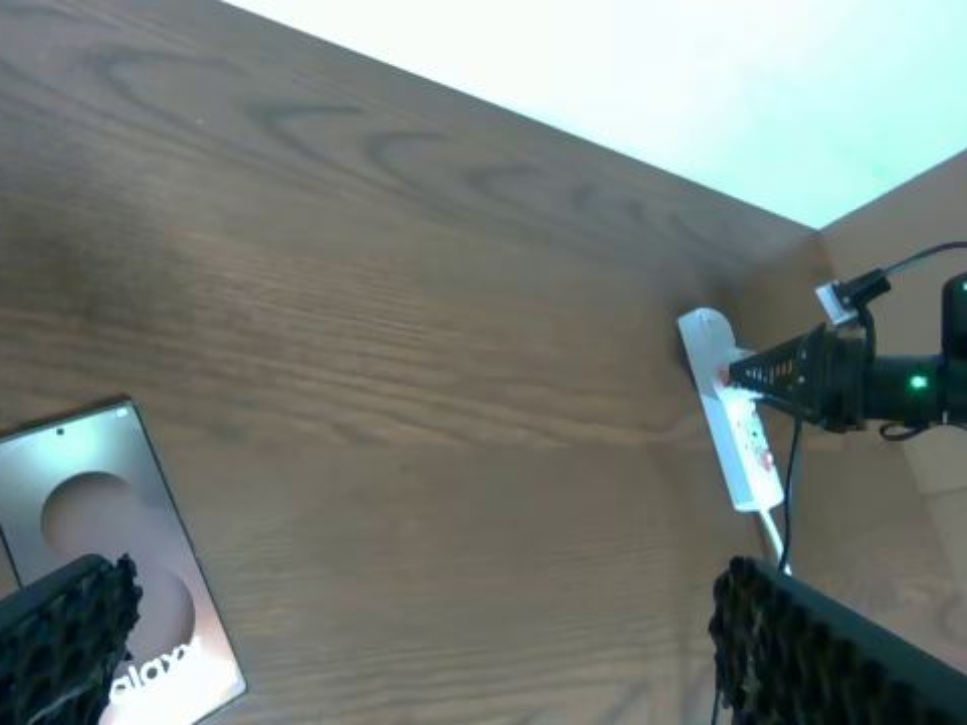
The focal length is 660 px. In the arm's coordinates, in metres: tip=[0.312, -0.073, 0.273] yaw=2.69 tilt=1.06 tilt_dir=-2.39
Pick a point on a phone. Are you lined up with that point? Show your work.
Phone: at (69, 470)
Where the gripper would land if it went straight down: (97, 668)
Offset right in the picture ~ -0.034 m
Offset up in the picture ~ 0.087 m
Picture right, in the arm's axes = (cos(yaw), sin(yaw)) = (cos(2.69), sin(2.69)) = (-0.900, 0.436)
Picture up, in the arm's axes = (-sin(yaw), cos(yaw)) = (-0.436, -0.900)
Move = offset right * picture right + offset up * picture up = -0.034 * (-0.900, 0.436) + 0.087 * (-0.436, -0.900) = (-0.007, -0.093) m
Goal = tip + move = (0.312, -0.073) + (-0.007, -0.093) = (0.305, -0.166) m
Length of the move = sqrt((-0.007)**2 + (-0.093)**2) = 0.093 m
Lined up (within 0.02 m)? 0.093 >= 0.02, so no
